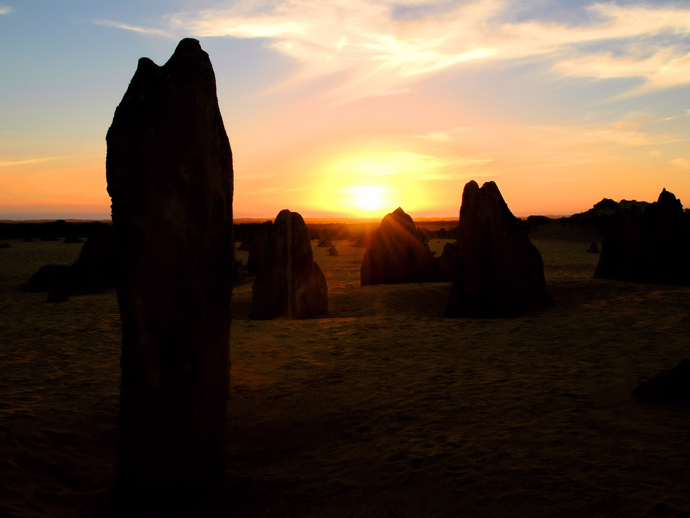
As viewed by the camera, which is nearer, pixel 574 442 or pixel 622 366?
pixel 574 442

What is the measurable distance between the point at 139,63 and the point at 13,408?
339 cm

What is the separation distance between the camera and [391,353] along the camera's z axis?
711 cm

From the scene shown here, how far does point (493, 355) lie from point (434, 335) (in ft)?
4.74

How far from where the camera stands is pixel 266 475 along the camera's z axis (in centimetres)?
383

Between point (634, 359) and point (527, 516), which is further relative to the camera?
point (634, 359)

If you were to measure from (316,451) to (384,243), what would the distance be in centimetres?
1052

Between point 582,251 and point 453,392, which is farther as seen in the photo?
point 582,251

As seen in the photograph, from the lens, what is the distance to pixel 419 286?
504 inches

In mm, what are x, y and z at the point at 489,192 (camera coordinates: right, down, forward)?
(2726, -1255, 9890)

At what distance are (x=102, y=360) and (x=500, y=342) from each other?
18.0 ft

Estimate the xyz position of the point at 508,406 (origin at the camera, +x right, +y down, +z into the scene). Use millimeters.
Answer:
(1457, 1320, 4687)

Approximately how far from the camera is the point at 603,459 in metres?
3.46

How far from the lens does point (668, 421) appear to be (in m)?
4.11

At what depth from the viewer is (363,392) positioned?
5.37m

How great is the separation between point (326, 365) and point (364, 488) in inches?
126

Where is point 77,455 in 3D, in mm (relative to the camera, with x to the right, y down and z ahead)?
(-2129, 1568, 4027)

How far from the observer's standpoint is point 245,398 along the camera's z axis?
5371 millimetres

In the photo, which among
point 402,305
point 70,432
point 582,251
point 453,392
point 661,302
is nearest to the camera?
point 70,432

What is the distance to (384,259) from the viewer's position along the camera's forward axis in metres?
14.2

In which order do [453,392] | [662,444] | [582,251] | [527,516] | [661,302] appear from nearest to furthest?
[527,516]
[662,444]
[453,392]
[661,302]
[582,251]

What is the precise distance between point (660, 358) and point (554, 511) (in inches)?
165

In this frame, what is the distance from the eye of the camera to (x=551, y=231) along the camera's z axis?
128ft
